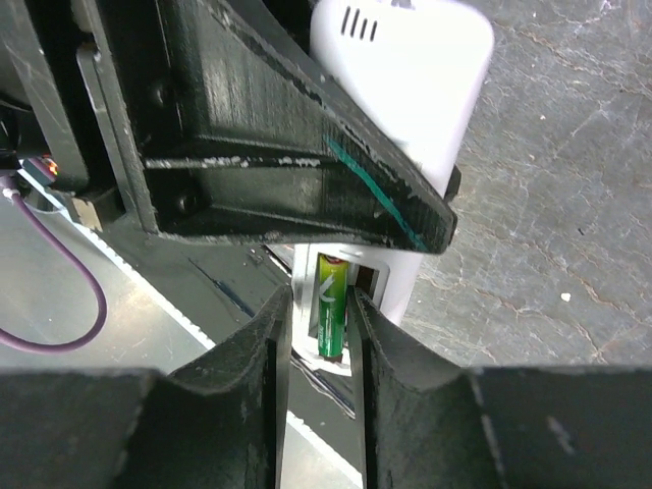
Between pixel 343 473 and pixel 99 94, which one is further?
pixel 343 473

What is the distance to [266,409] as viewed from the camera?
8.1cm

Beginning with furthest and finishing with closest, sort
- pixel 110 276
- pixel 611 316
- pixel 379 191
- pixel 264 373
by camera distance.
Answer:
pixel 110 276 > pixel 611 316 > pixel 379 191 > pixel 264 373

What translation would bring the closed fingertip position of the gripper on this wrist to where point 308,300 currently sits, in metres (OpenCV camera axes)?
(-0.004, 0.002, -0.002)

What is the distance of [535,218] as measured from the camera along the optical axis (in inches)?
11.35

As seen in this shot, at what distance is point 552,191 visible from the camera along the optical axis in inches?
10.99

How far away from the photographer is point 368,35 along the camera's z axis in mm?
91

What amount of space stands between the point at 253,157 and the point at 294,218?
0.023 metres

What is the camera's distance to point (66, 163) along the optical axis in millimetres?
101

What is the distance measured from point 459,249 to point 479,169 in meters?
0.062

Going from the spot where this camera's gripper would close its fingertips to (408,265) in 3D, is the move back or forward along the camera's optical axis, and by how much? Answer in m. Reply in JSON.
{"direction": "back", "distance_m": 0.020}

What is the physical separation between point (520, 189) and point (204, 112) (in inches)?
9.86

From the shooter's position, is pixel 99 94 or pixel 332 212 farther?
pixel 332 212

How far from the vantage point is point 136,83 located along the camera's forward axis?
3.47 inches

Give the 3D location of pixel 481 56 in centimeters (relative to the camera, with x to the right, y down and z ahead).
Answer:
(3.6, -4.4, 9.1)

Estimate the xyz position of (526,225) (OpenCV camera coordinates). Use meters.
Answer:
(0.149, -0.014, 0.291)

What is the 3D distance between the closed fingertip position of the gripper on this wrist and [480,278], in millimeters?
206

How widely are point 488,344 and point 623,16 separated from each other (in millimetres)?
243

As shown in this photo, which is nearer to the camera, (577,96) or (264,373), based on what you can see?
(264,373)

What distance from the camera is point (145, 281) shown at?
15.28 inches

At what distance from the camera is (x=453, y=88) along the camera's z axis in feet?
0.302

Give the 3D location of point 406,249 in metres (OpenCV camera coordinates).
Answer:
(0.022, 0.001, 0.108)

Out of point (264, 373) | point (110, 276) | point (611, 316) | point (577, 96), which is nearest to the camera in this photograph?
point (264, 373)

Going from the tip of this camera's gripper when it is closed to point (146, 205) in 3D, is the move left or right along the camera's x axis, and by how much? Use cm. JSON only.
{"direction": "left", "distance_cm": 4.4}

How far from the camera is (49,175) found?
0.375 m

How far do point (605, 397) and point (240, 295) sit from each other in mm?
352

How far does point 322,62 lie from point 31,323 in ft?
1.641
